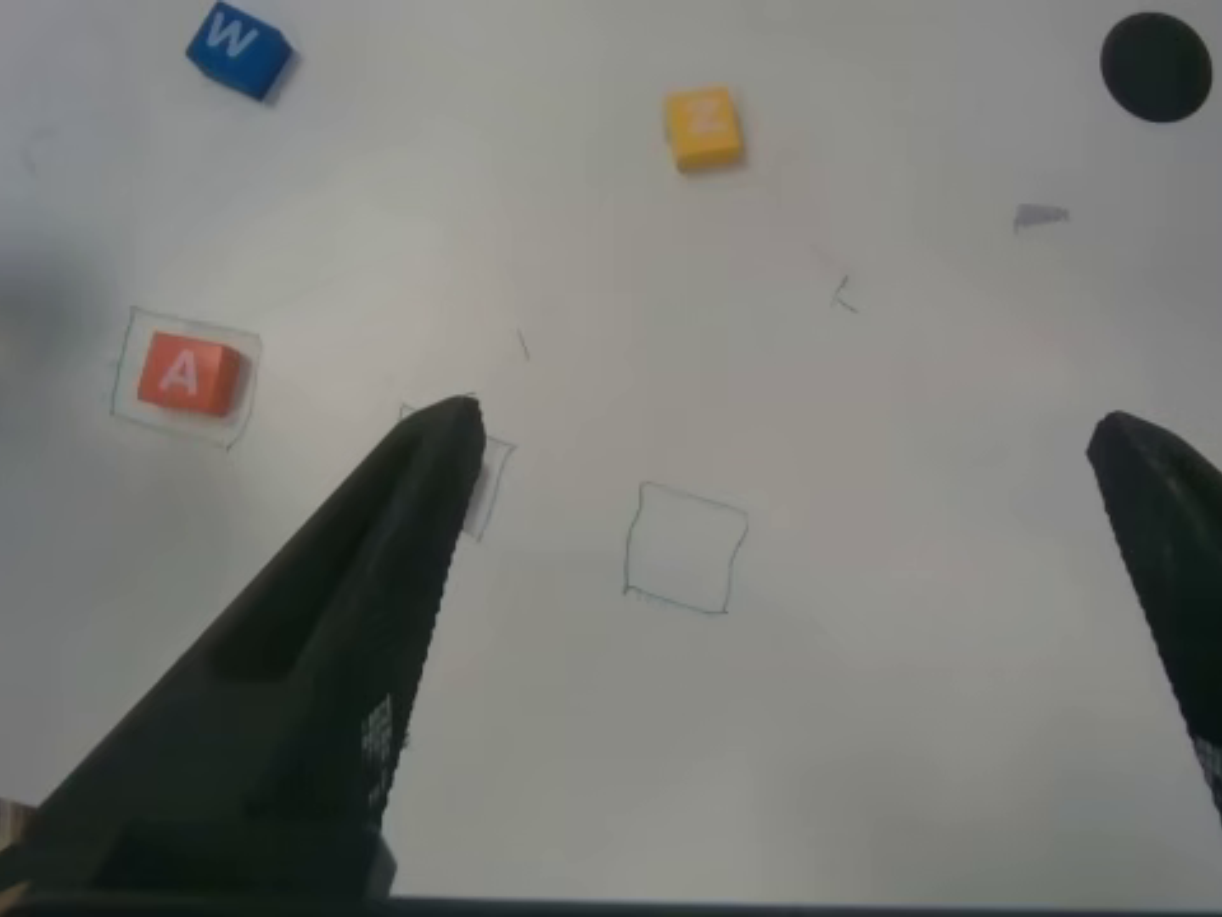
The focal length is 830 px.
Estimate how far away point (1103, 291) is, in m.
0.397
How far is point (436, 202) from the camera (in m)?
0.372
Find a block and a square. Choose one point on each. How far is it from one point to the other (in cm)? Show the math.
Block: at (703, 118), depth ≈ 37.1 cm
Square: at (686, 536), depth ≈ 36.7 cm
Offset in the image plane ≈ 18.7 cm
Depth offset = 37.1 - 36.7 = 0.4 cm
Total distance = sqrt(offset in the image plane^2 + depth offset^2) = sqrt(18.7^2 + 0.4^2) = 18.7 cm
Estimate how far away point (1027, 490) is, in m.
0.383
